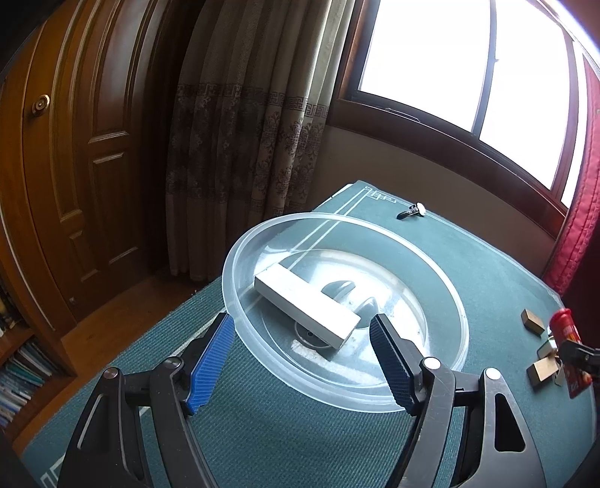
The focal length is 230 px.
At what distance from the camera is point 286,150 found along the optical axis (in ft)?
2.31

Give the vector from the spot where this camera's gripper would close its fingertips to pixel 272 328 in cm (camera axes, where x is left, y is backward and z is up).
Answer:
(2.0, -3.7, -2.2)

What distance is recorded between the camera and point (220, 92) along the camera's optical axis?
613mm

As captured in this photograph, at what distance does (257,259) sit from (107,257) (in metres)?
0.97

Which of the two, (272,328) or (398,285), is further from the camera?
(398,285)

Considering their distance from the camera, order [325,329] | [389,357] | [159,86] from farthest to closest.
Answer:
1. [159,86]
2. [325,329]
3. [389,357]

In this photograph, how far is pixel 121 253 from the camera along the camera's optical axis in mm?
825

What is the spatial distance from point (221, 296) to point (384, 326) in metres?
0.14

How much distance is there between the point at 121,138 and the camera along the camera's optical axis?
604 mm

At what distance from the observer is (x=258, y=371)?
137mm

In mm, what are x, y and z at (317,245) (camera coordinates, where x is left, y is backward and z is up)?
(-22, -276, 9)

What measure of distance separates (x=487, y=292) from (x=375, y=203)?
0.942ft

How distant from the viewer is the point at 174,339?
0.14m

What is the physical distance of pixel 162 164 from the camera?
83.7 centimetres

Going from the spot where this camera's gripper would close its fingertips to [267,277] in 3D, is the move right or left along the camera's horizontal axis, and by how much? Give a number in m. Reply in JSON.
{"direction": "left", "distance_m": 0.026}

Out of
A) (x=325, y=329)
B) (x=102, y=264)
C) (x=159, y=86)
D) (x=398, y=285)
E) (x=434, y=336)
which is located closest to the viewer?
(x=325, y=329)

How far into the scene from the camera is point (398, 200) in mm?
521

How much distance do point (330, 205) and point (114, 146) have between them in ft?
2.79

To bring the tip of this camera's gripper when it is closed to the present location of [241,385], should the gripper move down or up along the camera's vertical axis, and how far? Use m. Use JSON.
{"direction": "down", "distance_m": 0.049}

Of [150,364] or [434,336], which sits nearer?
[150,364]

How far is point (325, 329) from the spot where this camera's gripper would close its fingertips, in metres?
0.04

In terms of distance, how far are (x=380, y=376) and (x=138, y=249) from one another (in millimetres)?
1138

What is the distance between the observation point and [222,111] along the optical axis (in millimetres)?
642

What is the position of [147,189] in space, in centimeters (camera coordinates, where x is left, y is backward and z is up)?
(67.2, -82.8, 28.5)

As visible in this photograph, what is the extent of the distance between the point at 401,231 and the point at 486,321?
20.6 cm

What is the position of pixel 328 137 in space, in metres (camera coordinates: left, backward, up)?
(-0.107, -0.771, 0.428)

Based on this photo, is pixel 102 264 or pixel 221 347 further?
pixel 102 264
